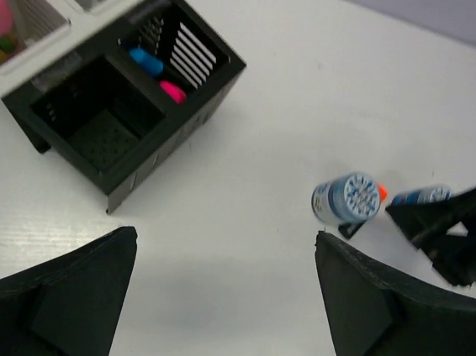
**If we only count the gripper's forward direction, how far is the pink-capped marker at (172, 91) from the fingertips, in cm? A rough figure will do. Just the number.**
19

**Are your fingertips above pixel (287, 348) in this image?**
yes

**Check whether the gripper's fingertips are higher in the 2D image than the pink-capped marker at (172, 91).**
no

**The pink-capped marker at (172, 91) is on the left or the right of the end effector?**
left

